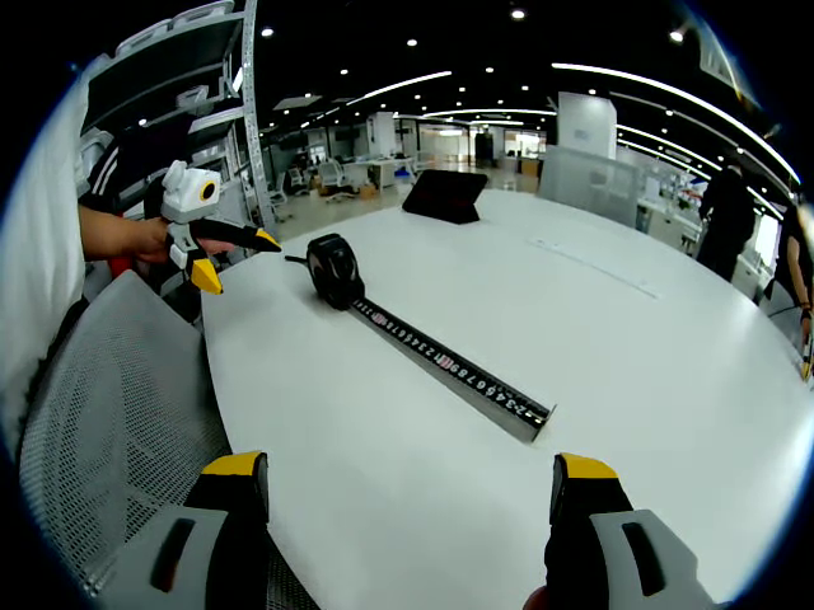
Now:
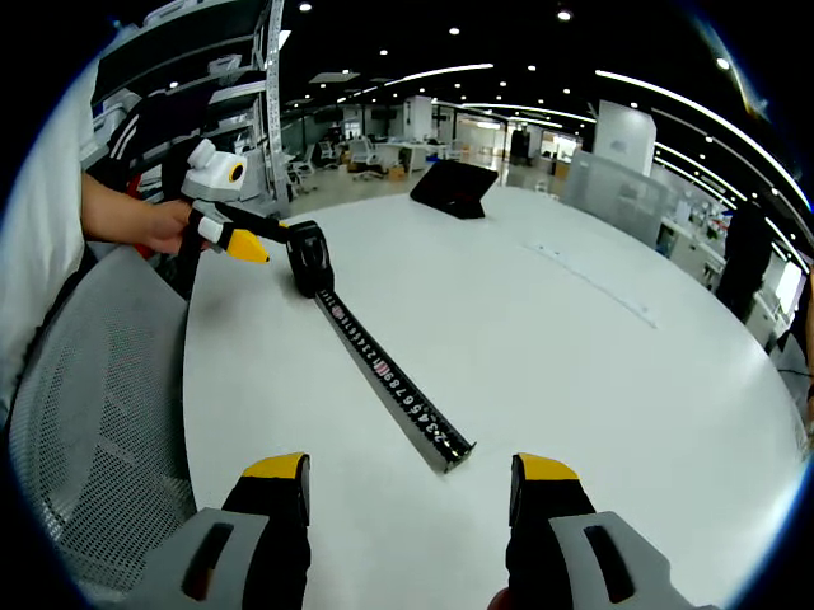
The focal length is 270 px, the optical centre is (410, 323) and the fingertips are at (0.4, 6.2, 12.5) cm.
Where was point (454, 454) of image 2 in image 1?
[537, 422]
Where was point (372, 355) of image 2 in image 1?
[430, 352]
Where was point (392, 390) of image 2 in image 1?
[463, 379]
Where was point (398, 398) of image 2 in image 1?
[471, 385]
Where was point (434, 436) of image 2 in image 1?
[515, 410]
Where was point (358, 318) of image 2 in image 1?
[404, 320]
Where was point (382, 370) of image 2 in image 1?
[446, 363]
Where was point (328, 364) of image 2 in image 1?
[380, 365]
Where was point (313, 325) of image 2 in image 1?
[353, 333]
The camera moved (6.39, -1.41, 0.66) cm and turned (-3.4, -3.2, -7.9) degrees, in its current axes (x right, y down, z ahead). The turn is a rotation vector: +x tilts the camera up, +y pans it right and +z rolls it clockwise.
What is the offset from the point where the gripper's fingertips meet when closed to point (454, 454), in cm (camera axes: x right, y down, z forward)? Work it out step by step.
In image 1: (537, 422)
Lens distortion: too large to triangulate
Estimated depth: about 16.7 cm
Right of the camera: about 3.0 cm
Down from the camera: about 8.9 cm
From the fingertips = (right, down, depth) - fingertips = (3.0, 8.9, 16.7) - (0.4, 6.2, 12.5) = (2.6, 2.7, 4.2) cm
Is that point where the fingertips would close? no
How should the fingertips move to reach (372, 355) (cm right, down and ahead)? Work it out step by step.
In image 1: (430, 352)
Lens distortion: small
Corrected for the turn = (430, 352) rotated by (3.4, 3.2, 7.9) degrees = (442, 340)
Disparity in x = 442 - 372 = 70 px
Pixels from centre = 442 - 410 = 32 px
Depth = (focal length * move right - pixels from centre * move ahead) / disparity = (270 * 6.39 - 32 * 0.66) / 70 = (1725.3 - 21.12) / 70 = 1704.18 / 70 = 24.3 cm
Right of the camera = (x - centre x) * depth / focal length = (372 - 410) * 24.3 / 270 = -3.4 cm
Down from the camera = (y - centre y) * depth / focal length = (355 - 323) * 24.3 / 270 = 2.9 cm
From the fingertips = (right, down, depth) - fingertips = (-3.4, 2.9, 24.3) - (0.4, 6.2, 12.5) = (-3.8, -3.3, 11.8) cm
Is that point where the fingertips would close? no
